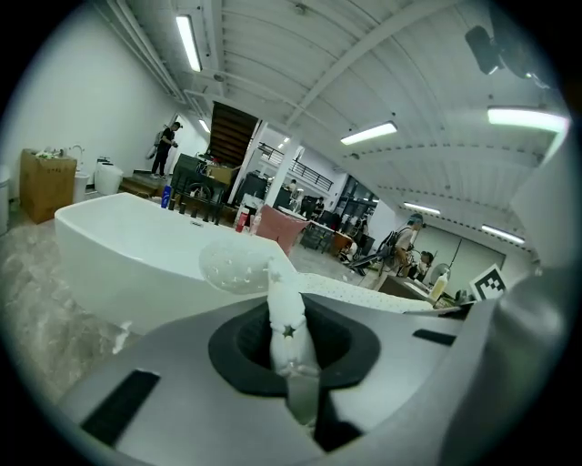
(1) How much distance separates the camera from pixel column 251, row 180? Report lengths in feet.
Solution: 10.4 ft
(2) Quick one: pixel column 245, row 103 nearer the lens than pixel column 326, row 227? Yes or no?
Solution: yes
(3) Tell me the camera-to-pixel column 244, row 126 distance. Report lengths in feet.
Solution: 10.5 ft
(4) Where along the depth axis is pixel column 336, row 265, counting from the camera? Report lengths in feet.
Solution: 11.4 ft
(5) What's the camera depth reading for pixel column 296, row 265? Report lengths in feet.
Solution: 8.0 ft
